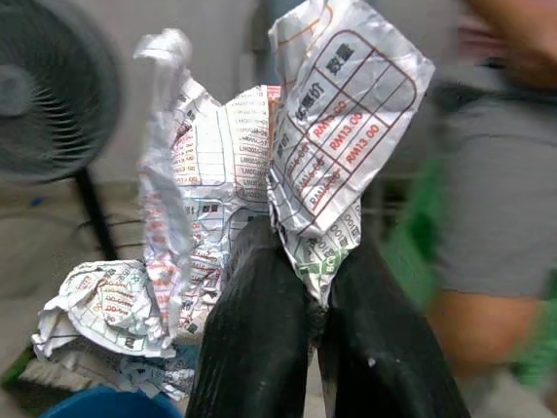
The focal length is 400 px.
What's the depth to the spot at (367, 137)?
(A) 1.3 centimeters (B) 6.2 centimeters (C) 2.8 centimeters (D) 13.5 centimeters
(B)
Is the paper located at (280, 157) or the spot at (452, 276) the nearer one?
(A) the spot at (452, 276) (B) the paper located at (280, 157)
(B)
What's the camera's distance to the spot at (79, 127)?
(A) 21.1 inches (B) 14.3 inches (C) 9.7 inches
(A)
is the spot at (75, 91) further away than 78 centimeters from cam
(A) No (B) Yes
(A)
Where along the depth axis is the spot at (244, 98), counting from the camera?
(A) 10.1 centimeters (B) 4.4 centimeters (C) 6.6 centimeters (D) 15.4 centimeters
(A)
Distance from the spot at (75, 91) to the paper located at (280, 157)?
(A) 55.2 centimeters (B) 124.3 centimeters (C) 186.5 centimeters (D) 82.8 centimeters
(A)
